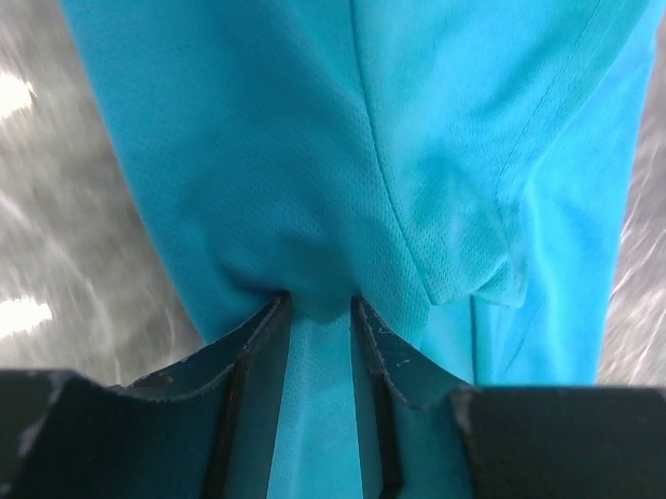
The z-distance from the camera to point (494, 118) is 16.1 centimetres.
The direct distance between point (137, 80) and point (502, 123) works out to 12.9 centimetres.
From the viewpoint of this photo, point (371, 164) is 13.8 centimetres away.
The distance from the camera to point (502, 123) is 16.3 centimetres.
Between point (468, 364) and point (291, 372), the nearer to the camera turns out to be point (291, 372).
